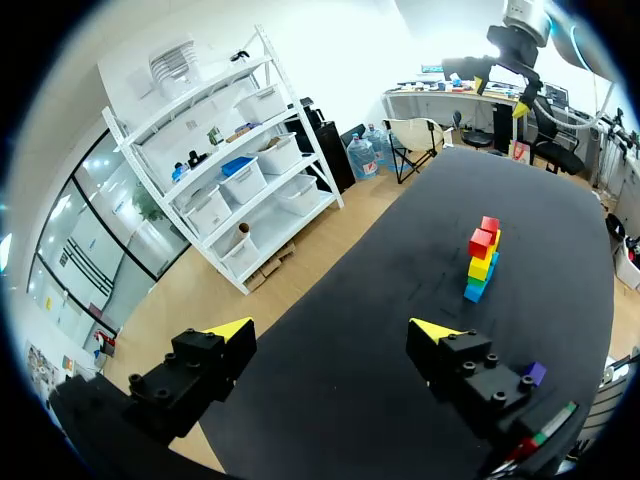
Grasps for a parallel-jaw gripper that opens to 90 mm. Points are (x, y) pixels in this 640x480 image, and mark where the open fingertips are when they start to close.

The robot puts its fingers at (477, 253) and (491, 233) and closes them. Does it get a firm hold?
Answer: No

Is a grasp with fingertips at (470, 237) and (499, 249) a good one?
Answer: Yes

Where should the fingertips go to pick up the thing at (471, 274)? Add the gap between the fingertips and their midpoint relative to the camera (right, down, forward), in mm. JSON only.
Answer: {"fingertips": [[468, 237], [499, 251]], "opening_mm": 58, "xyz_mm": [243, 0, 267]}

